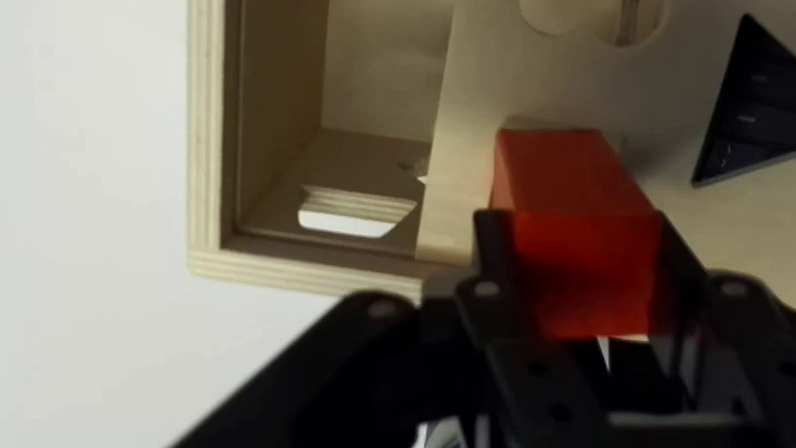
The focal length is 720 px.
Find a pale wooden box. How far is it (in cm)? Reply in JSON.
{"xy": [372, 57], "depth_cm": 31.8}
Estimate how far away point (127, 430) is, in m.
0.405
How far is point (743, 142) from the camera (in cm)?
31.3
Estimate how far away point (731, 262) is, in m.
0.209
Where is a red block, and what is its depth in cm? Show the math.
Pixel: (571, 197)
Edge pixels: (511, 234), (658, 234)
Apparent size = 658 - 511 = 147 px
Actual size ≈ 3.1 cm
Distance from the camera = focal length * actual size / apparent size = 720 * 3.1 / 147 = 15.2 cm
